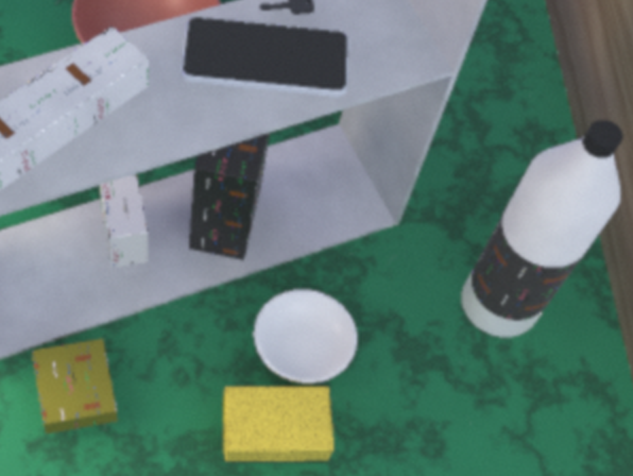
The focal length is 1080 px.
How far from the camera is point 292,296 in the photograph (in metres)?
1.179

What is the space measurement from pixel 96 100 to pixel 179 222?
31.2 centimetres

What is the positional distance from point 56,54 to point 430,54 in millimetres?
351

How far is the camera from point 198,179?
1095 mm

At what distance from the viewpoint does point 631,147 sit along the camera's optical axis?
4.418 ft

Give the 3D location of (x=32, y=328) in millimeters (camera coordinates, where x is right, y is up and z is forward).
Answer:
(-304, -96, 1134)

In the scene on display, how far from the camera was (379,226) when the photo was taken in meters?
1.263

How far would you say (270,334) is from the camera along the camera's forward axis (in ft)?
3.836

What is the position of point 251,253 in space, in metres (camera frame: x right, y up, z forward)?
(-0.073, -0.018, 1.221)

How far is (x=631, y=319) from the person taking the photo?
1.333 metres

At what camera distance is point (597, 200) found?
101.1cm

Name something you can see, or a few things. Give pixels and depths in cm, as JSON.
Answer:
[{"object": "box", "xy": [124, 222], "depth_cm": 114.5}, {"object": "phone", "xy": [266, 56], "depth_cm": 101.5}]

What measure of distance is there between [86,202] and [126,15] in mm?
277

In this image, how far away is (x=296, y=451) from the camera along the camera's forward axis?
1073mm

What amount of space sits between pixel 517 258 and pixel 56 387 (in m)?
0.482
